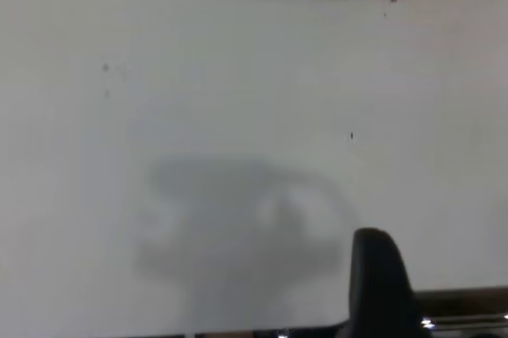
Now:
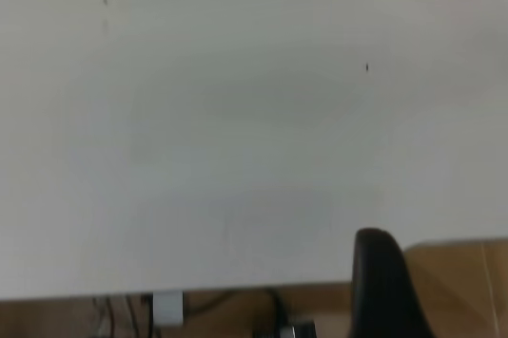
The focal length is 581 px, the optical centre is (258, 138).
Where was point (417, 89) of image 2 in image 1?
[397, 158]
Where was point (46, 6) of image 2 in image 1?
[49, 71]
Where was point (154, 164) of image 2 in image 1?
[161, 228]
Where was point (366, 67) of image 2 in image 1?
[351, 135]
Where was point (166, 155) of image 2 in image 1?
[172, 219]
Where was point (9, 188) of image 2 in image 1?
[33, 250]
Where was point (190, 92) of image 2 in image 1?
[191, 159]
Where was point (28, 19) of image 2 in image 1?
[33, 85]
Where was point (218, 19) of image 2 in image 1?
[214, 86]
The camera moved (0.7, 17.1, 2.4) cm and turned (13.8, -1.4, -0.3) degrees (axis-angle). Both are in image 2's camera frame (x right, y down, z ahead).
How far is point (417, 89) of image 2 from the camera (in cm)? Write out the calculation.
Same point in image 1: (397, 158)
Lens distortion: small
Corrected for the turn = (397, 158) rotated by (-13.8, 1.4, 0.3) degrees = (417, 304)
Parallax in y = 304 - 89 = 215 px
Pixels from centre = 304 - 138 = 166 px
Depth = (focal length * move down - pixels from centre * move ahead) / parallax = (581 * 17.1 - 166 * 2.4) / 215 = (9935.1 - 398.4) / 215 = 9536.7 / 215 = 44.4 cm
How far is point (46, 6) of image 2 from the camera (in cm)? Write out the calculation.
Same point in image 1: (49, 71)
Lens distortion: small
Corrected for the turn = (49, 71) rotated by (-13.8, 1.4, 0.3) degrees = (65, 211)
Parallax in y = 211 - 6 = 205 px
Pixels from centre = 211 - 138 = 73 px
Depth = (focal length * move down - pixels from centre * move ahead) / parallax = (581 * 17.1 - 73 * 2.4) / 205 = (9935.1 - 175.2) / 205 = 9759.9 / 205 = 47.6 cm
